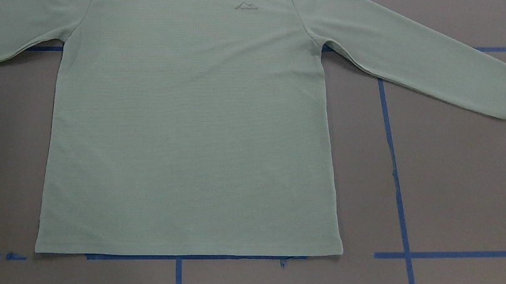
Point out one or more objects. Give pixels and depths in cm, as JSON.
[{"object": "olive green long-sleeve shirt", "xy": [189, 115], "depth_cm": 85.0}]
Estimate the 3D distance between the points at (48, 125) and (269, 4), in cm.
51.4
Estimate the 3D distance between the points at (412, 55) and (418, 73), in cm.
3.9
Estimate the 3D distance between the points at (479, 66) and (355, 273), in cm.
49.6
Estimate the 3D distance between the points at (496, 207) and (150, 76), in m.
0.682
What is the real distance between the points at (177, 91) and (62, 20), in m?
0.288
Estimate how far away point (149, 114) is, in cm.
84.7
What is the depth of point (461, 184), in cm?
80.6
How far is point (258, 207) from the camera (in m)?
0.786
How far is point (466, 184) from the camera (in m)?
0.807
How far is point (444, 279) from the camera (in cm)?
75.2
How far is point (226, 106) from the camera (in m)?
0.854
